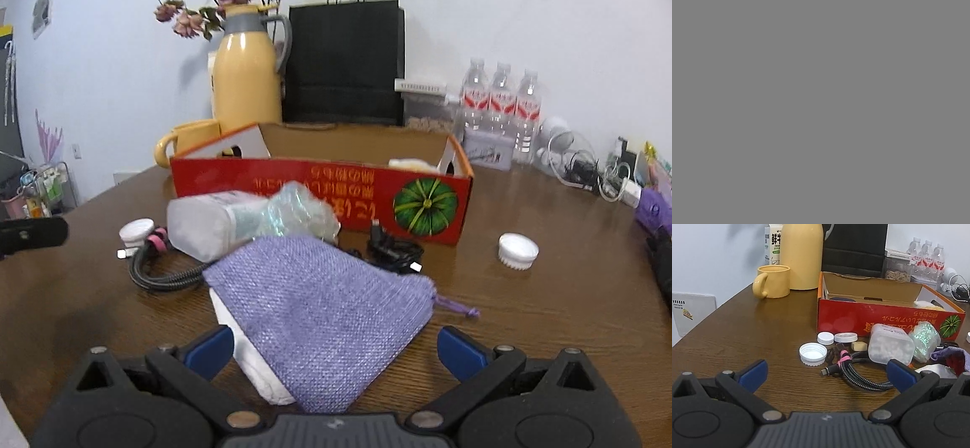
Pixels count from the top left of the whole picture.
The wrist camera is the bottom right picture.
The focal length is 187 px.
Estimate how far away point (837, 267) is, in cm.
69.3
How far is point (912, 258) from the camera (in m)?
0.71
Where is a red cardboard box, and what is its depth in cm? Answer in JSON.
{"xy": [878, 317], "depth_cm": 33.1}
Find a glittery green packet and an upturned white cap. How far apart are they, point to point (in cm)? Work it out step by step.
Glittery green packet: pixel (926, 341), depth ≈ 27.4 cm
Upturned white cap: pixel (812, 354), depth ≈ 26.9 cm
Offset across the image ≈ 18.4 cm
Depth offset = 27.4 − 26.9 = 0.5 cm
Total distance = √(offset across the image² + depth offset²) = √(18.4² + 0.5²) = 18.4 cm
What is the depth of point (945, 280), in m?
0.74
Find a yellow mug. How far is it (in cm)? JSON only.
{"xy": [774, 281], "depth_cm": 48.1}
